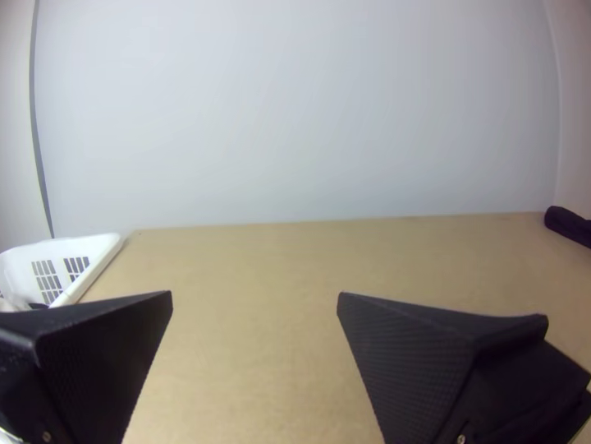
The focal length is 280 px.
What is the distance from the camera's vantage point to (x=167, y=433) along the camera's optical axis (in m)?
0.15

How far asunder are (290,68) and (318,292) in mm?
490

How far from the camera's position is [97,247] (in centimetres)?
45.9

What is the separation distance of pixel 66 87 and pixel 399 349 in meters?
0.85

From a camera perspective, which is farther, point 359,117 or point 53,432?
point 359,117

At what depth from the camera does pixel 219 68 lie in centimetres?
55.4

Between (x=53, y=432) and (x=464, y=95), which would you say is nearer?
(x=53, y=432)

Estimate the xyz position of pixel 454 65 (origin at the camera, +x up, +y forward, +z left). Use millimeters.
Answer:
(423, 604, -455)

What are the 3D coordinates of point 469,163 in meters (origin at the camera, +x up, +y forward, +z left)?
(0.168, 0.698, -0.509)

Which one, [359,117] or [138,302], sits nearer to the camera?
[138,302]

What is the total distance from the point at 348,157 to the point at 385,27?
1.169ft

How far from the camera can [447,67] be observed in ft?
1.98

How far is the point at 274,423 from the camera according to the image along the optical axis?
0.17 meters

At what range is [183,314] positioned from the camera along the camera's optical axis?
292 mm

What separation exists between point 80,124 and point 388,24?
0.82 m

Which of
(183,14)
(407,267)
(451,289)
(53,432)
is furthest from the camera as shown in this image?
(183,14)

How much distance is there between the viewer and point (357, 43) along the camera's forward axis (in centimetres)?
56.6

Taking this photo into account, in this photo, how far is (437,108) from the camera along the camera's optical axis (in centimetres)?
63.9

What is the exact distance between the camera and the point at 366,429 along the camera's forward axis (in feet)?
0.54

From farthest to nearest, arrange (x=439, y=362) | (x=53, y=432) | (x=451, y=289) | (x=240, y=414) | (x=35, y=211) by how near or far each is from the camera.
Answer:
(x=35, y=211), (x=451, y=289), (x=240, y=414), (x=439, y=362), (x=53, y=432)

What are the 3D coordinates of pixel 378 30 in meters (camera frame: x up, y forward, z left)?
(0.464, 0.559, -0.222)

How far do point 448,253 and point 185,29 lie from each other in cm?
71.4

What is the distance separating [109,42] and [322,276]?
2.366ft
